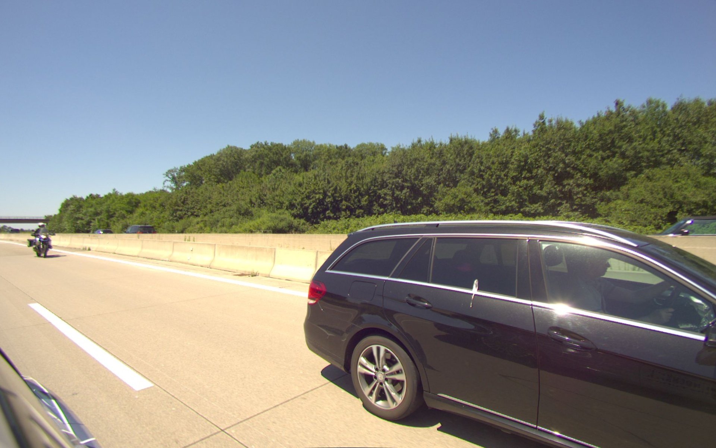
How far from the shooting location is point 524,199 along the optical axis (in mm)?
46512

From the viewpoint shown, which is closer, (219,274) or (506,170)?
(219,274)

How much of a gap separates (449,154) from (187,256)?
4744 centimetres

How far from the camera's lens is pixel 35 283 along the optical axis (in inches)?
403

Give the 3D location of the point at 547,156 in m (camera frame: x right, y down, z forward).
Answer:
(24.27, -7.97, 46.35)

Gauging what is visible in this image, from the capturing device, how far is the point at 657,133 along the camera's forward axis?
4056cm

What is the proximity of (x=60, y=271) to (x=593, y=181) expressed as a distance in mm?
48314

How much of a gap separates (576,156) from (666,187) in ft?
59.9

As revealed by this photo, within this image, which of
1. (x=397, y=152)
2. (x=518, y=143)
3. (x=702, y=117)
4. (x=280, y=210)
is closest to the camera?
(x=702, y=117)

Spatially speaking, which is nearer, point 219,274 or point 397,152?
point 219,274

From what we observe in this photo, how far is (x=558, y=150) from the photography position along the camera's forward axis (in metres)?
44.5

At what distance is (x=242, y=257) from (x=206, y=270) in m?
1.78

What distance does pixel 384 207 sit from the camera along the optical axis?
201 feet

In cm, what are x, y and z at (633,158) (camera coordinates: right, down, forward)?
(3007, -669, 3987)

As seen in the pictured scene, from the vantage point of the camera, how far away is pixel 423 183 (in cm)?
5554

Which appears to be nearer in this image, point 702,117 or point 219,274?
point 219,274

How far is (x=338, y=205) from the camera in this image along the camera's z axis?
5671 centimetres

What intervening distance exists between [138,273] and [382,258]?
1047cm

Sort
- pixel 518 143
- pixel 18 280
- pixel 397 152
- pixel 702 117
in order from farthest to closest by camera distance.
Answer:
1. pixel 397 152
2. pixel 518 143
3. pixel 702 117
4. pixel 18 280

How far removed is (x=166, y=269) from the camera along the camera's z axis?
1301cm

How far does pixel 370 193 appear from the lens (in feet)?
195

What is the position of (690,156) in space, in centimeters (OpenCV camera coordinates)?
(3491, -669, 3848)

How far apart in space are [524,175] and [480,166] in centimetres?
651
